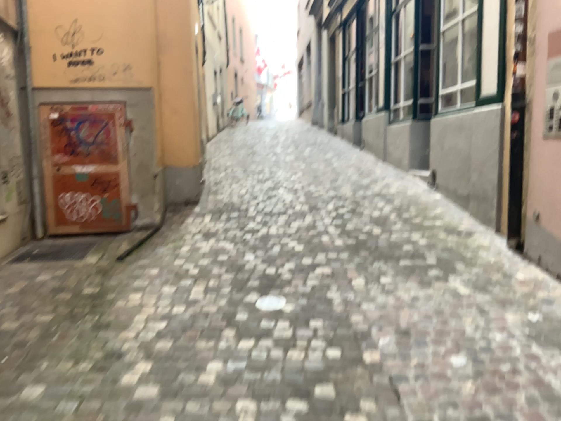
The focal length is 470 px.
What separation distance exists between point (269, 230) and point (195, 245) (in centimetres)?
78

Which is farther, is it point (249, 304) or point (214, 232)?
point (214, 232)

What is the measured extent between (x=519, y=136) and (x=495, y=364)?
2.13 meters

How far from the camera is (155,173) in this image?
4852 mm

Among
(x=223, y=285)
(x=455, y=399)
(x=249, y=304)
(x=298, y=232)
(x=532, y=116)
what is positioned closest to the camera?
(x=455, y=399)

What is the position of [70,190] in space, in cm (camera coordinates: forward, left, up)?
(472, 205, 20)

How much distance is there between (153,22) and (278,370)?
3668mm

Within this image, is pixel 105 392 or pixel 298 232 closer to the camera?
pixel 105 392

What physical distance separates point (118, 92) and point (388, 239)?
2983 mm

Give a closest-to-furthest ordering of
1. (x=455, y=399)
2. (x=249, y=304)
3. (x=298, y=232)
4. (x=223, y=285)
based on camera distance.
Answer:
(x=455, y=399)
(x=249, y=304)
(x=223, y=285)
(x=298, y=232)

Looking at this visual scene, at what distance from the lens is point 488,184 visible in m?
4.34

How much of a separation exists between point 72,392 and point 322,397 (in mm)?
1137

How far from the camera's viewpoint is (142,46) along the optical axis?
4.64 m

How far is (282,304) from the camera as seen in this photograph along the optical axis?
3072 mm

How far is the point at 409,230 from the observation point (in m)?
4.54

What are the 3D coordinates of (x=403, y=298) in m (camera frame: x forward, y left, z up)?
(3.15, -0.85, -0.58)

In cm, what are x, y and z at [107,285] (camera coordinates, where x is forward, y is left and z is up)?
(332, 118, -52)

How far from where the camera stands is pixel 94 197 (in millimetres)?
4773

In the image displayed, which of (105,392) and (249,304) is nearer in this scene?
(105,392)

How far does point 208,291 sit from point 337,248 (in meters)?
1.37

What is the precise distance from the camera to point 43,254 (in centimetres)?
402

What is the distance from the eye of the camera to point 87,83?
15.2 ft

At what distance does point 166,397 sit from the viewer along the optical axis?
83.8 inches
